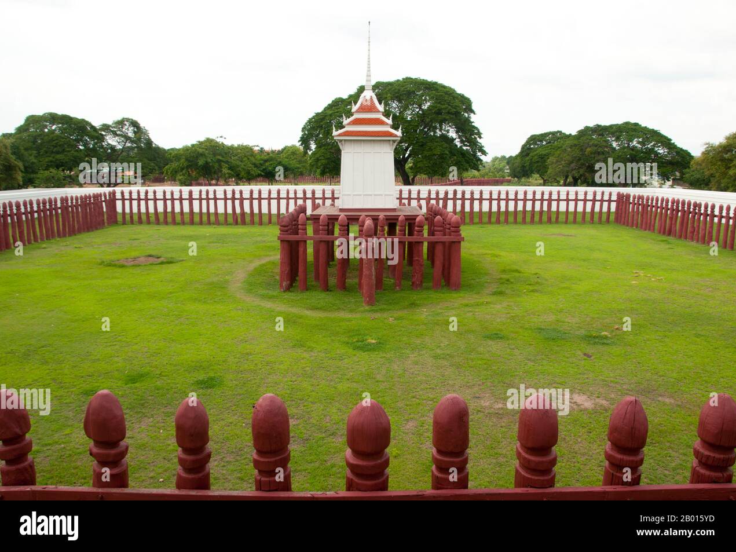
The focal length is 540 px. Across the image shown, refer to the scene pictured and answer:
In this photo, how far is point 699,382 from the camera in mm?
5376

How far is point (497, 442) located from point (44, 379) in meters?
4.43

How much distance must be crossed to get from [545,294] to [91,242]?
1255 cm

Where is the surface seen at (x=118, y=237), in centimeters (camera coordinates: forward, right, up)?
(1663, -770, 120)

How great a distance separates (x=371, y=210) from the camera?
1088 cm

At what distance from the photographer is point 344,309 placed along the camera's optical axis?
322 inches

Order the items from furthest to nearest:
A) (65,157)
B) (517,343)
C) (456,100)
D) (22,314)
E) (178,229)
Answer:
(65,157), (456,100), (178,229), (22,314), (517,343)

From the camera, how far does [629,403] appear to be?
234 centimetres

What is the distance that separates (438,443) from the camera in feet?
7.88

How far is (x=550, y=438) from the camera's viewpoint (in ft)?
7.67

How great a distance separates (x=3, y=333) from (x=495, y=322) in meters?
6.43

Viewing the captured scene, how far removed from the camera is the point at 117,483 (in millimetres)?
2498

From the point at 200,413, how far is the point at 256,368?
3.38 meters

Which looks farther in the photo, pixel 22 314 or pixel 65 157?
pixel 65 157

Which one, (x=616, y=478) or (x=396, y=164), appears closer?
(x=616, y=478)

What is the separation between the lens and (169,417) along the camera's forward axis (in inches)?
182

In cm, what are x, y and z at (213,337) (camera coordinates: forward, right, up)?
(675, -193, -77)

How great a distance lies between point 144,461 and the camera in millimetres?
3906

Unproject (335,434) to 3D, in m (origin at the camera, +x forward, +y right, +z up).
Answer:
(4.30, -0.26, -1.27)

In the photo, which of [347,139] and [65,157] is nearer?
[347,139]

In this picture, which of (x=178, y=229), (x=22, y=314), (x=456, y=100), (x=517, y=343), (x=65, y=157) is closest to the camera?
(x=517, y=343)

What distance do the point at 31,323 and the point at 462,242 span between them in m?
10.8

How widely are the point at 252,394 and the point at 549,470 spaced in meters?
3.26
